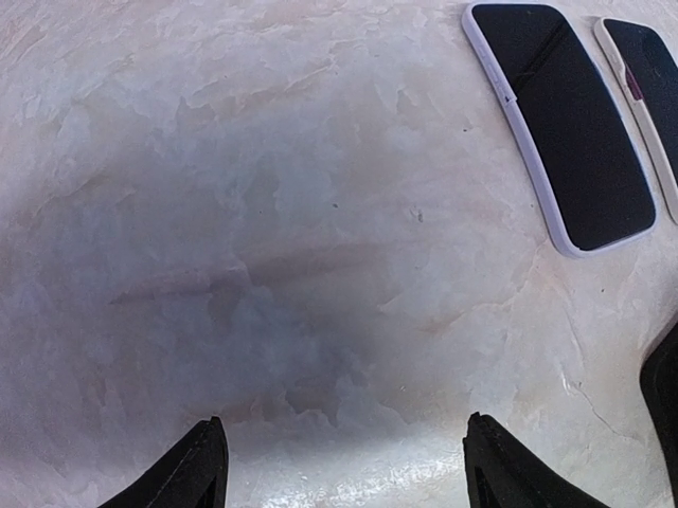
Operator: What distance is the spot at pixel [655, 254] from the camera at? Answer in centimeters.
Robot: 16.0 centimeters
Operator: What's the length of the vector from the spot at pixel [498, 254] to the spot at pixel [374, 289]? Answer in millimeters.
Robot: 59 millimeters
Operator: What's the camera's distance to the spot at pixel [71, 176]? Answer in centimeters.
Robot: 16.2 centimeters
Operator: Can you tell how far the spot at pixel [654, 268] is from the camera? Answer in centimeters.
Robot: 15.8 centimeters
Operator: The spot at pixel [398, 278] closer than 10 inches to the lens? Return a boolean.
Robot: true
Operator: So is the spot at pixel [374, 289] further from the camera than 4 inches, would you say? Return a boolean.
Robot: true
